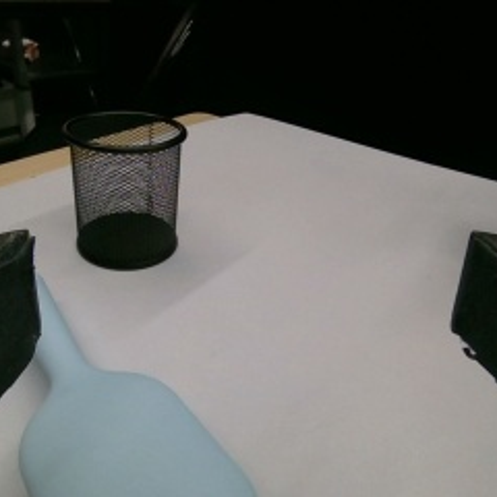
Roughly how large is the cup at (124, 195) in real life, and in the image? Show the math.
True size: about 12.6 cm
Edges: (124, 112), (124, 268)
Apparent size = 268 - 112 = 156 px
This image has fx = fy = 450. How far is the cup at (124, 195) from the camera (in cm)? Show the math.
Distance from the camera = focal length * true size / apparent size = 450 * 12.6 / 156 = 36.3 cm
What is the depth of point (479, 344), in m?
0.087
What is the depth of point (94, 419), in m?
0.189
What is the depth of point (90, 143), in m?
0.294
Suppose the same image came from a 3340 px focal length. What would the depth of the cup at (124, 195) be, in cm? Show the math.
Distance from the camera = focal length * true size / apparent size = 3340 * 12.6 / 156 = 269.8 cm
